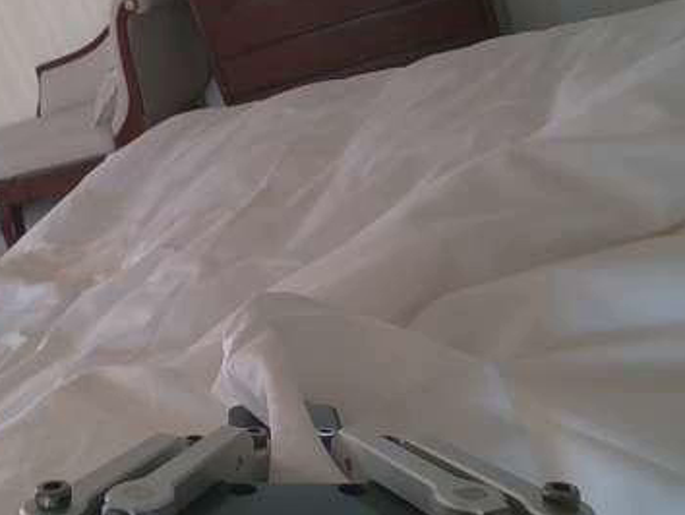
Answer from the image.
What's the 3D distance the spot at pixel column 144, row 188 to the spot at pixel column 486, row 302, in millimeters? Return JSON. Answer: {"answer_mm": 1024}
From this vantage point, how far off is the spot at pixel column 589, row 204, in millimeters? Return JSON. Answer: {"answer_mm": 392}
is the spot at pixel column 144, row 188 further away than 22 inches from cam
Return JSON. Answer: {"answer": true}
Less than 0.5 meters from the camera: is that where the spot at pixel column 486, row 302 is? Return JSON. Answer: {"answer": true}
